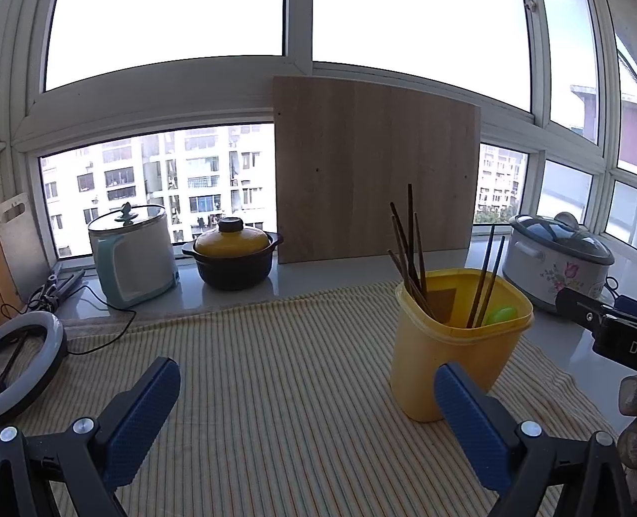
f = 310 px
As seen in the photo, which lies farther from the camera: the spot at pixel (210, 409) or the spot at pixel (270, 178)?
The spot at pixel (270, 178).
For the log: distance between the spot at pixel (207, 159) and the spot at pixel (210, 409)? (in cm)
53 cm.
From the spot at pixel (403, 286), how far is the spot at pixel (253, 482)? (in cm)
24 cm.
What is the depth value of the spot at pixel (207, 159)? (in cm)
64 cm.
Now find how far the spot at pixel (513, 263) is from the spot at pixel (270, 178). (in cm)
58 cm.
